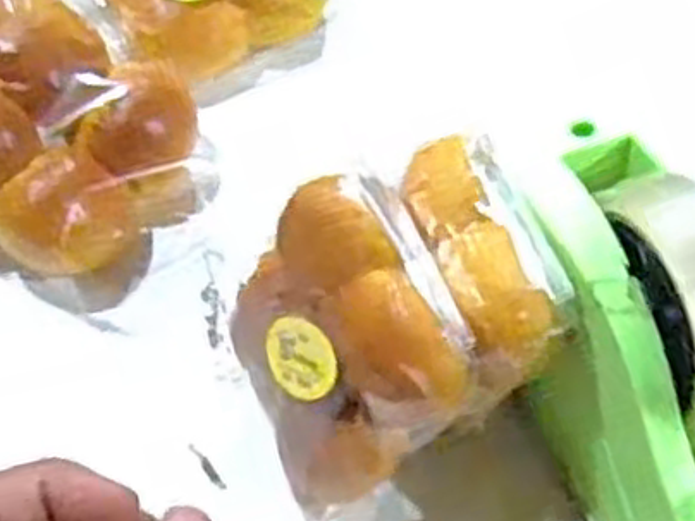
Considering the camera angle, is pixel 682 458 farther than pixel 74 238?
No

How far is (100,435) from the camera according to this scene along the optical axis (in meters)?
0.466

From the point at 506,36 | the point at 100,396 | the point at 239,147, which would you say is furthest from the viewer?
the point at 506,36

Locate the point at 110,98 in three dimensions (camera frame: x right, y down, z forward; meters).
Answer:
(-0.105, -0.071, 0.499)

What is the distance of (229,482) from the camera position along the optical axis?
0.460 m

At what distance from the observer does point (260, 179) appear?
52.5cm

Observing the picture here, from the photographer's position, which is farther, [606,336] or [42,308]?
[42,308]

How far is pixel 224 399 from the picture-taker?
47.8cm

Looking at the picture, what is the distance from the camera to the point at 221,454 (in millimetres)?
466

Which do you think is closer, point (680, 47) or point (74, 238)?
point (74, 238)

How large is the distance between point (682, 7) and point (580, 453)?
281mm

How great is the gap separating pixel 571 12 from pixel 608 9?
0.064ft

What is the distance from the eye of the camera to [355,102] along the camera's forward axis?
22.12 inches

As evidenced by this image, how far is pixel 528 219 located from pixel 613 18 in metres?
0.235

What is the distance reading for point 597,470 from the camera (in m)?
0.435

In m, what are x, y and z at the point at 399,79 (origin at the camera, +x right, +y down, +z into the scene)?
(0.026, -0.091, 0.572)

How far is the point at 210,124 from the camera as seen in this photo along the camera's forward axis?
530mm

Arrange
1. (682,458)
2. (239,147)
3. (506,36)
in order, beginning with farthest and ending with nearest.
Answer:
(506,36), (239,147), (682,458)

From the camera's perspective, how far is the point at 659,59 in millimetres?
594

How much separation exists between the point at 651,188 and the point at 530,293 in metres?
0.056

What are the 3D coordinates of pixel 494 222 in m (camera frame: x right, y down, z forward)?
(0.052, -0.013, 0.404)

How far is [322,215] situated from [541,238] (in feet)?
0.259

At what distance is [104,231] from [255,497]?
0.427 ft
